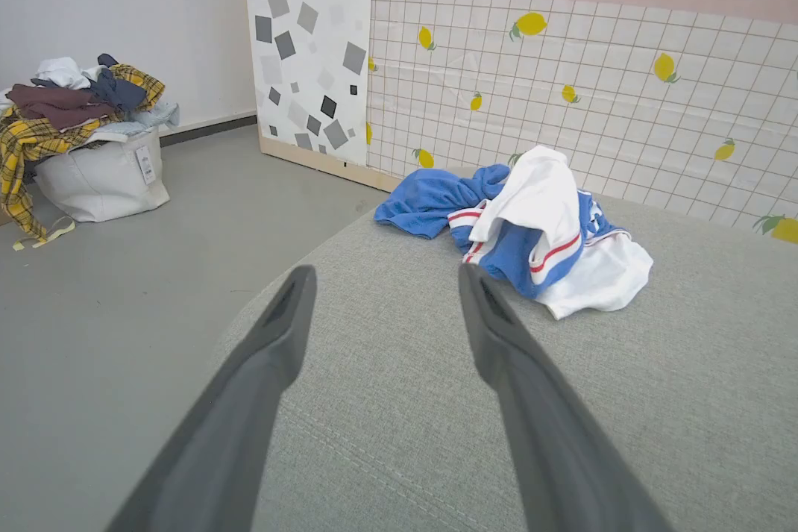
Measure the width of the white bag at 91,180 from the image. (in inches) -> In reality, the white bag at 91,180 is 8.2 in wide.
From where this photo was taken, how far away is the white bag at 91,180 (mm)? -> From where the picture was taken, the white bag at 91,180 is about 1010 mm away.
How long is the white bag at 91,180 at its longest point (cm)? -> In real life, the white bag at 91,180 is about 33.1 cm long.
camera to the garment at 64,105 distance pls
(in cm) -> The camera is separated from the garment at 64,105 by 88.0 cm.
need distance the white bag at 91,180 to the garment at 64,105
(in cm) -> The vector from the white bag at 91,180 to the garment at 64,105 has a length of 21.1 cm.
